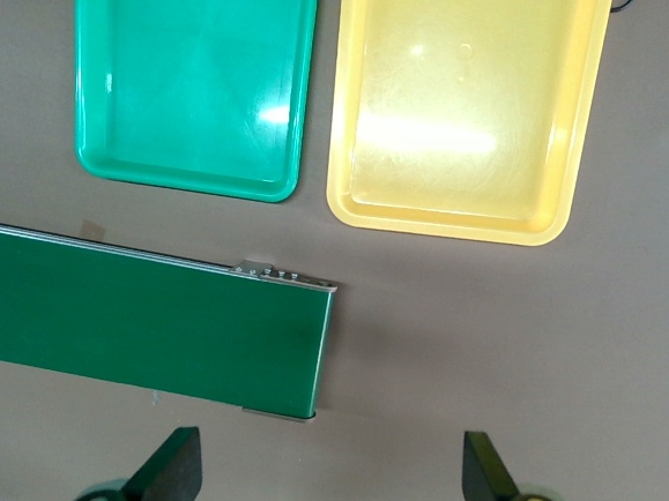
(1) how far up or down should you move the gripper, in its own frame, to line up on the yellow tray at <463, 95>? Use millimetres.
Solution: The up/down move of the end effector in its own frame that lines it up with the yellow tray at <463, 95> is 221 millimetres up.
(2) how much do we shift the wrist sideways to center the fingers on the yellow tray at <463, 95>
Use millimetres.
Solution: With respect to the gripper tips, the lateral displacement of the yellow tray at <463, 95> is 121 millimetres right.
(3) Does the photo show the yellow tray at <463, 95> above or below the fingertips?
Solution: In the photo, the yellow tray at <463, 95> is above the fingertips.
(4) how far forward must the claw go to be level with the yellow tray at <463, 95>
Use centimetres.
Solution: Measured along the approach axis, the fingertips are short of the yellow tray at <463, 95> by 34.9 centimetres.
